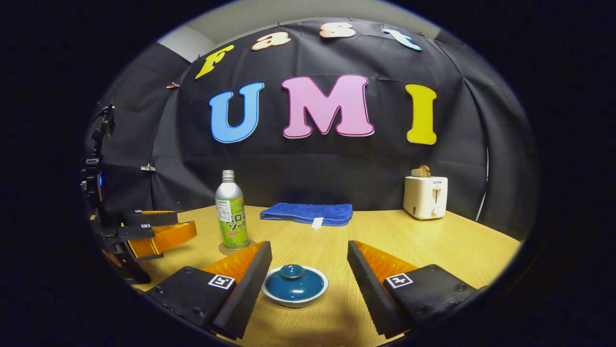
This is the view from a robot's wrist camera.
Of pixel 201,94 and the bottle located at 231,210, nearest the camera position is the bottle located at 231,210.
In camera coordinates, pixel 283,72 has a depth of 56 centimetres.
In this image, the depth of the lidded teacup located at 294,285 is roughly 12 centimetres.
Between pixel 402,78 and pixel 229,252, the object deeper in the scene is pixel 402,78.
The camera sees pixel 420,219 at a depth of 43 centimetres.
